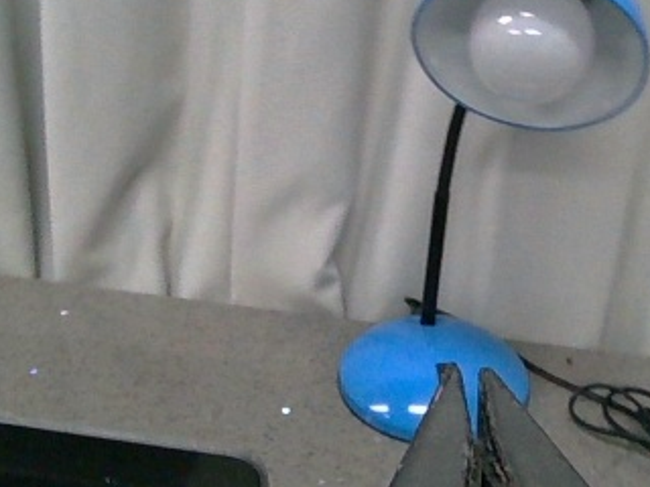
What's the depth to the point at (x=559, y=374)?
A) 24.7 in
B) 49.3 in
A
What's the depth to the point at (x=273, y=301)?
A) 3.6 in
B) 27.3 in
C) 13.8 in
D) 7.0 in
B
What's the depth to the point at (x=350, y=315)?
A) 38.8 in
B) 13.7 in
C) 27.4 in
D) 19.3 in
C
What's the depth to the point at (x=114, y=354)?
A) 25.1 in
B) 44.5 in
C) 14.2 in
A
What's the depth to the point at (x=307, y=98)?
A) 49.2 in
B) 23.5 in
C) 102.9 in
B
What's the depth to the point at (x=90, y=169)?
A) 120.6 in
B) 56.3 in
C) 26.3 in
C
